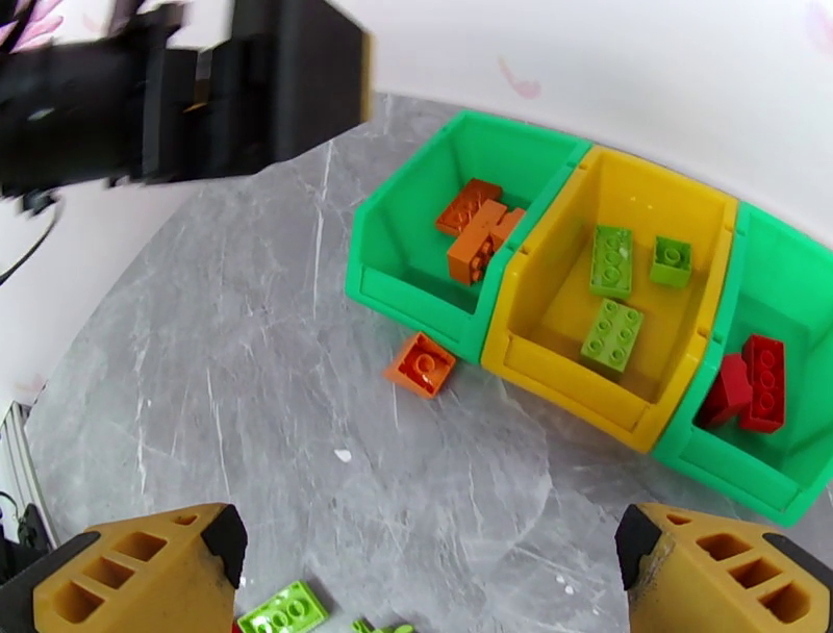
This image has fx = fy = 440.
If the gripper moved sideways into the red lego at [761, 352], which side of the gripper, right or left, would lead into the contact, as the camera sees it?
Right
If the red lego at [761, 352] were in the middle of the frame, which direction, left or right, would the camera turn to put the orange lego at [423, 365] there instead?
Left
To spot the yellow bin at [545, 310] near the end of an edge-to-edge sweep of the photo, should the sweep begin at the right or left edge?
Left
